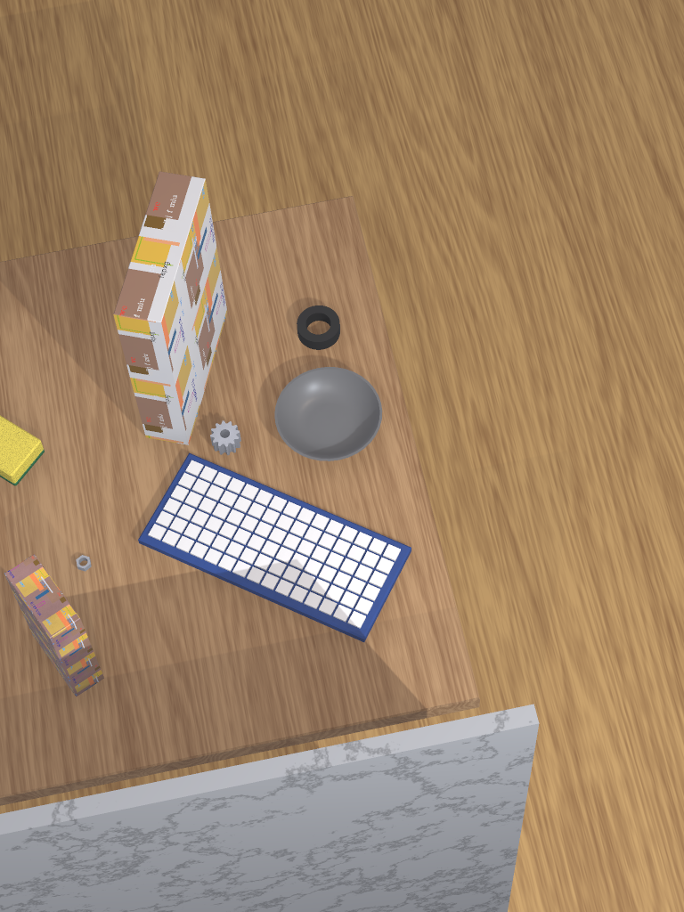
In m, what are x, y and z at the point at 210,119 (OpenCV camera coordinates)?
(-0.236, -0.605, 3.436)

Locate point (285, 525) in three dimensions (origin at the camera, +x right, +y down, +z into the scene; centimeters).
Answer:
(-6.8, 8.4, 228.4)

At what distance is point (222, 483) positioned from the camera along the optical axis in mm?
2314

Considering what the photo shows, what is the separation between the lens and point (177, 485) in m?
2.31

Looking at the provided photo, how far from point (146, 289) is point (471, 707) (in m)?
0.61

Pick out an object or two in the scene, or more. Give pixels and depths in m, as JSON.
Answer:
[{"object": "keyboard", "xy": [276, 547], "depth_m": 2.272}]

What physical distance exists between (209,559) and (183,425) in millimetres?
170

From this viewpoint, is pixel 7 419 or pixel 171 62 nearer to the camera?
pixel 7 419

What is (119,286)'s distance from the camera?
247.1 centimetres

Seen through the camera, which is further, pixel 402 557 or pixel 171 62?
pixel 171 62

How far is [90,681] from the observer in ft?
7.22

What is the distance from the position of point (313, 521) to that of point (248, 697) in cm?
23.0

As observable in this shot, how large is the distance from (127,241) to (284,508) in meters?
0.45

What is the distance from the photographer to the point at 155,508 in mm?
2320

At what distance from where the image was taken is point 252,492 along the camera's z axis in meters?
2.31

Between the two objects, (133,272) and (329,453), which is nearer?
(133,272)

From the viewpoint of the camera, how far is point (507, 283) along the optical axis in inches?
128.05

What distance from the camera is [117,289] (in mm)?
2469
